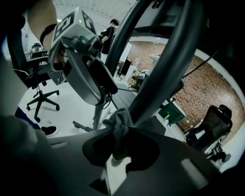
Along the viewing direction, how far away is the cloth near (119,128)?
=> 9.5 cm
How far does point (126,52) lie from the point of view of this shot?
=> 224.5 cm
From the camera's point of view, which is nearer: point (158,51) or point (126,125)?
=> point (126,125)
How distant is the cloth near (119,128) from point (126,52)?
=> 303.4 cm
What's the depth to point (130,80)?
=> 282.7 cm
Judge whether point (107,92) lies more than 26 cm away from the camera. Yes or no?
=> no
